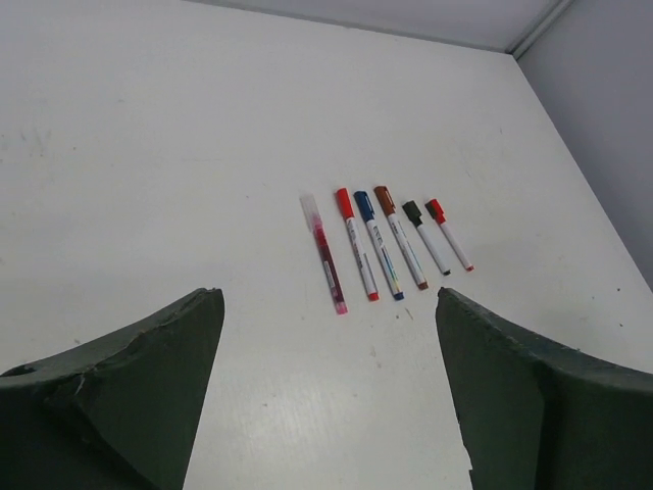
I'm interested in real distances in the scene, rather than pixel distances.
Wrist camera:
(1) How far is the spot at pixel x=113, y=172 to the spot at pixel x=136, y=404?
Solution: 36.2 centimeters
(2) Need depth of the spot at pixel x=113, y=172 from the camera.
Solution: 38.8 centimeters
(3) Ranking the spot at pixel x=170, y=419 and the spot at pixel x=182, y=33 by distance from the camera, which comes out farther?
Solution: the spot at pixel x=182, y=33
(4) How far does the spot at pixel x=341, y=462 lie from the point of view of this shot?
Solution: 35.5 centimeters
